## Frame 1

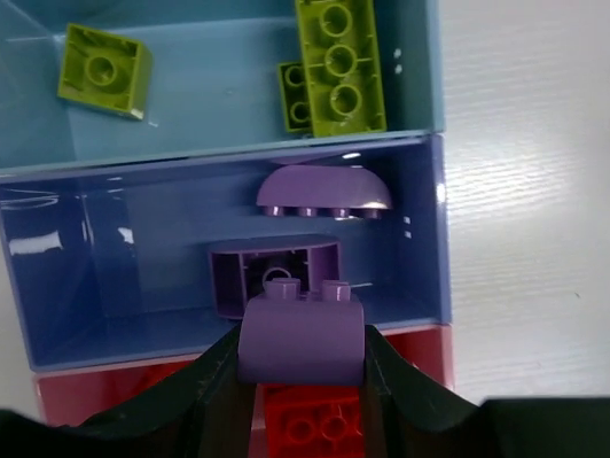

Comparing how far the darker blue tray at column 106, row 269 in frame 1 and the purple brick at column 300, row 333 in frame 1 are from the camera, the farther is the darker blue tray.
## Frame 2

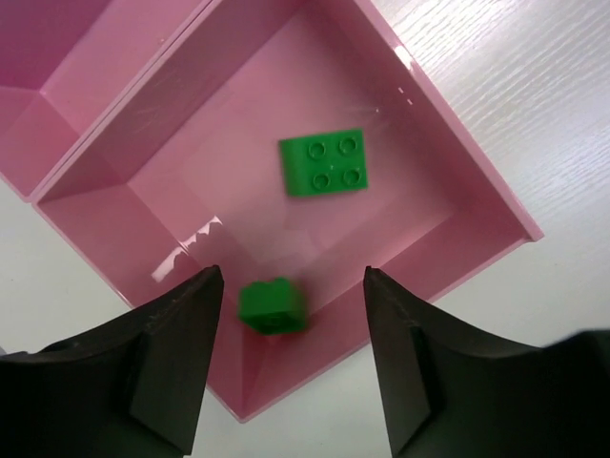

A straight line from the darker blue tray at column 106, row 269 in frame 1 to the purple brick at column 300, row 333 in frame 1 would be 16 cm long.
